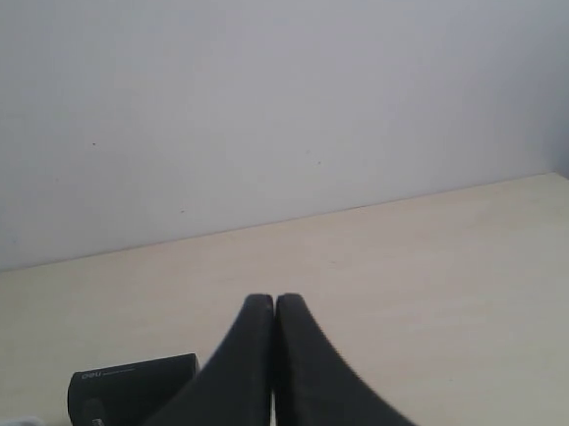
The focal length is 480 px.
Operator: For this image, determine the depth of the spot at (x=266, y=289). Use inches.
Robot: around 21.0 in
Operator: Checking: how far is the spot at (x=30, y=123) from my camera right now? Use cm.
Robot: around 57.2 cm
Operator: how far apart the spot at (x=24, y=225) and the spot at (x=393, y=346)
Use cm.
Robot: around 49.7 cm
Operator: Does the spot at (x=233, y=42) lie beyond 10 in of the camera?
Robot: yes
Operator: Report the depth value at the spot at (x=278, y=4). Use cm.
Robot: around 53.0 cm
